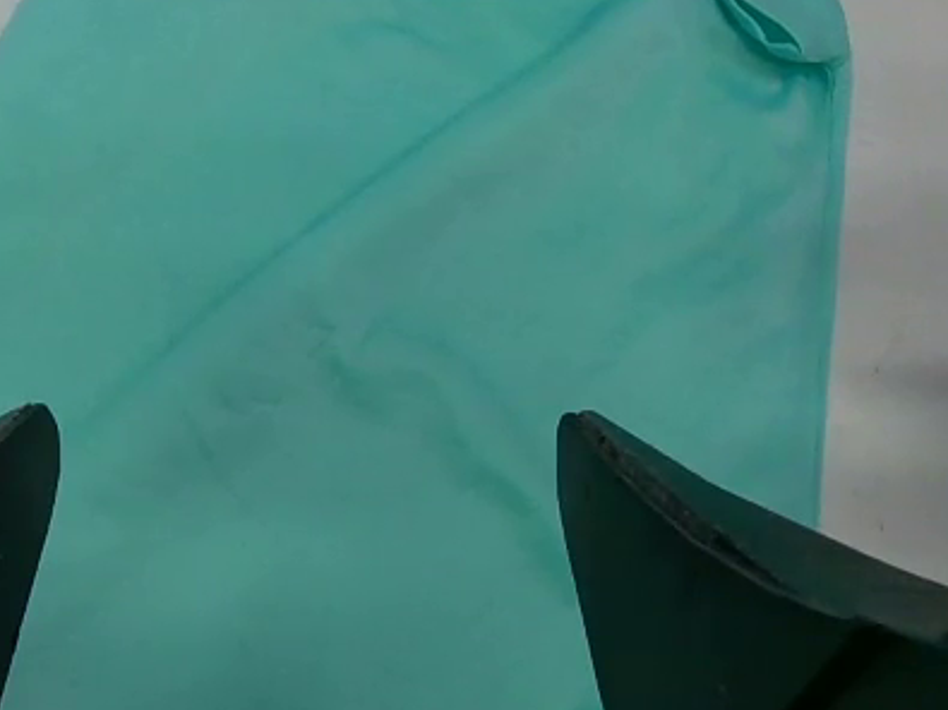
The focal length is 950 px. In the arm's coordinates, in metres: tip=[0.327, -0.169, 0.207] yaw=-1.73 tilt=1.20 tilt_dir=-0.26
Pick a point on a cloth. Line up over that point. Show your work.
Cloth: pixel (402, 128)
Where the gripper would land: (193, 529)
Error right in the picture ≈ 0.074 m
Error up in the picture ≈ 0.161 m
Picture right, in the arm's axes = (cos(yaw), sin(yaw)) = (cos(-1.73), sin(-1.73)) = (-0.159, -0.987)
Picture up, in the arm's axes = (-sin(yaw), cos(yaw)) = (0.987, -0.159)
Move = error right · picture right + error up · picture up = 0.074 · (-0.159, -0.987) + 0.161 · (0.987, -0.159) = (0.147, -0.099) m
Goal = tip + move = (0.327, -0.169) + (0.147, -0.099) = (0.474, -0.268) m
Distance to move = √(0.147² + (-0.099)²) = 0.177 m
Already lined up (within 0.02 m)? 0.177 ≥ 0.02, so no
